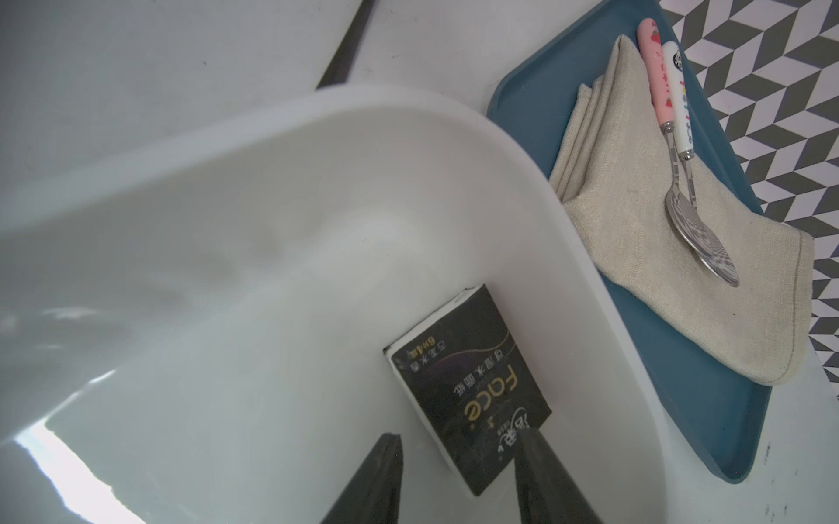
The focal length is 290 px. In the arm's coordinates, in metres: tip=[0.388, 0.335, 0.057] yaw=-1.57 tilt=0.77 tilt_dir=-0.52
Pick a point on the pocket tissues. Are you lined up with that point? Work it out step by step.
Pocket tissues: pixel (468, 385)
Where the gripper would land if it went straight down: (425, 429)
Offset right in the picture ≈ 0.016 m
Offset up in the picture ≈ 0.013 m
Picture right, in the arm's axes = (cos(yaw), sin(yaw)) = (cos(-1.57), sin(-1.57)) = (0.001, -1.000)
Picture up, in the arm's axes = (-sin(yaw), cos(yaw)) = (1.000, 0.001)
Move = offset right × picture right + offset up × picture up = 0.016 × (0.001, -1.000) + 0.013 × (1.000, 0.001) = (0.013, -0.016) m
New position = tip + move = (0.388, 0.335) + (0.013, -0.016) = (0.401, 0.319) m
Length of the move = √(0.013² + (-0.016)²) = 0.021 m
Lined up (within 0.02 m)? 0.021 ≥ 0.02, so no
